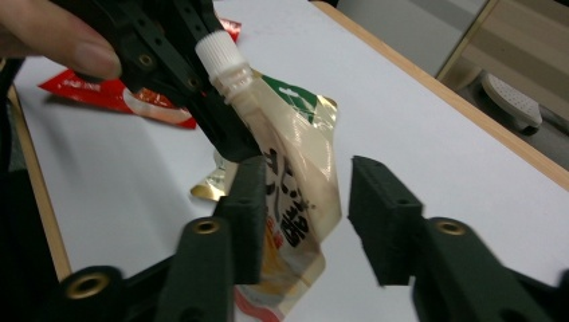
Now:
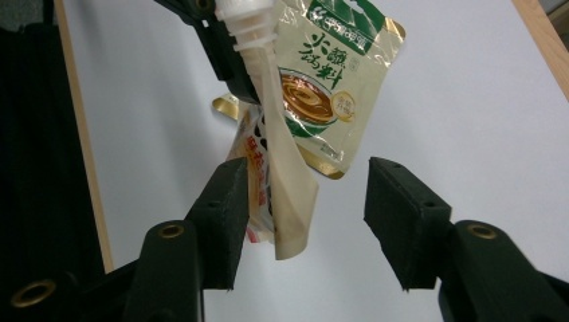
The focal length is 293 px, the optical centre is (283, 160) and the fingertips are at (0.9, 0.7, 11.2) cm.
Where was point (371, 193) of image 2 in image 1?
[353, 192]
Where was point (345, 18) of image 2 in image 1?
[285, 102]
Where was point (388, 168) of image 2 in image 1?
[369, 166]
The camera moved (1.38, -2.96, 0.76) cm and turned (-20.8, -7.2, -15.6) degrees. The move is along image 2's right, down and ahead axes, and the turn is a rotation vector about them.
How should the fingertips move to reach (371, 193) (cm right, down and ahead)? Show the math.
Match in image 1: (353, 192)
Lens distortion: small
Corrected for the turn = (353, 192) rotated by (20.8, 7.2, 15.6) degrees = (398, 109)
Parallax in y = 109 - 193 = -84 px
Pixels from centre = 109 - 160 = -51 px
Depth = (focal length * move down - pixels from centre * move ahead) / parallax = (293 * (-2.96) - (-51) * 0.76) / (-84) = (-867.28 - (-38.76)) / (-84) = -828.52 / (-84) = 9.9 cm
Right of the camera = (x - centre x) * depth / focal length = (371 - 283) * 9.9 / 293 = 3.0 cm
Down from the camera = (y - centre y) * depth / focal length = (193 - 160) * 9.9 / 293 = 1.1 cm
Offset = (right, down, depth) - fingertips = (3.0, 1.1, 9.9) - (0.9, 0.7, 11.2) = (2.1, 0.4, -1.3) cm
Between the fingers? maybe
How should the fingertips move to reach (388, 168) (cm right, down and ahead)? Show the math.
Match in image 1: (369, 166)
Lens distortion: small
Corrected for the turn = (369, 166) rotated by (20.8, 7.2, 15.6) degrees = (426, 86)
Parallax in y = 86 - 168 = -82 px
Pixels from centre = 86 - 160 = -74 px
Depth = (focal length * move down - pixels from centre * move ahead) / parallax = (293 * (-2.96) - (-74) * 0.76) / (-82) = (-867.28 - (-56.24)) / (-82) = -811.04 / (-82) = 9.9 cm
Right of the camera = (x - centre x) * depth / focal length = (388 - 283) * 9.9 / 293 = 3.5 cm
Down from the camera = (y - centre y) * depth / focal length = (168 - 160) * 9.9 / 293 = 0.3 cm
Offset = (right, down, depth) - fingertips = (3.5, 0.3, 9.9) - (0.9, 0.7, 11.2) = (2.6, -0.4, -1.3) cm
Between the fingers? maybe
